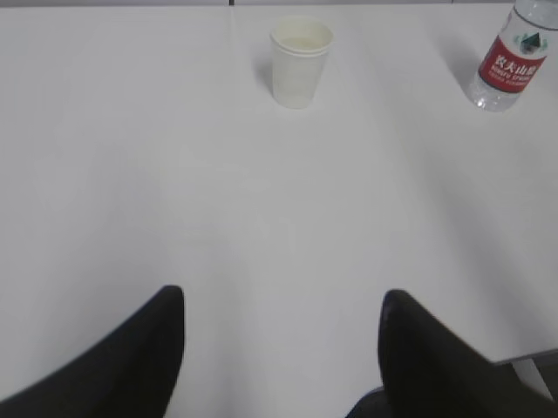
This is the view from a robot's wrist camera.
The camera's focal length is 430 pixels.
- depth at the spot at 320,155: 48 centimetres.
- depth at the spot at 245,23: 65 centimetres.
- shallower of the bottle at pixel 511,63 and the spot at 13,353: The spot at 13,353.
